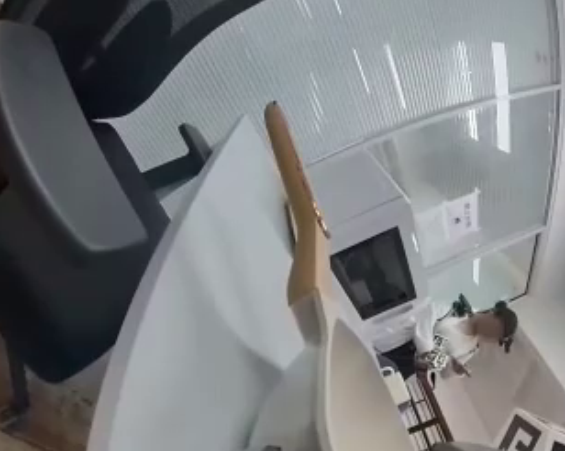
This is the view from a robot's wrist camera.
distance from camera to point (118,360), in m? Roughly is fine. 0.14 m
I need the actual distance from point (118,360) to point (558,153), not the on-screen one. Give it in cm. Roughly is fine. 237 cm
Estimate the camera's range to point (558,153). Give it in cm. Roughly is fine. 137 cm
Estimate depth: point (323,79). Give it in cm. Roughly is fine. 128 cm
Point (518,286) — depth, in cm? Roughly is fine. 214 cm
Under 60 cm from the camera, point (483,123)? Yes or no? no
